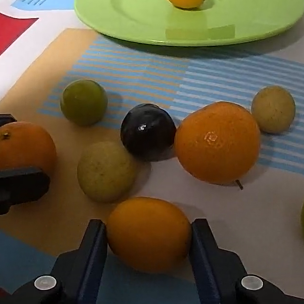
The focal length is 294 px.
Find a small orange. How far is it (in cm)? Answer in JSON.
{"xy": [149, 233], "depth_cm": 10.4}
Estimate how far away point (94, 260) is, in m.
0.092
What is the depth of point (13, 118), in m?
0.158
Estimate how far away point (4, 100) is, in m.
0.203
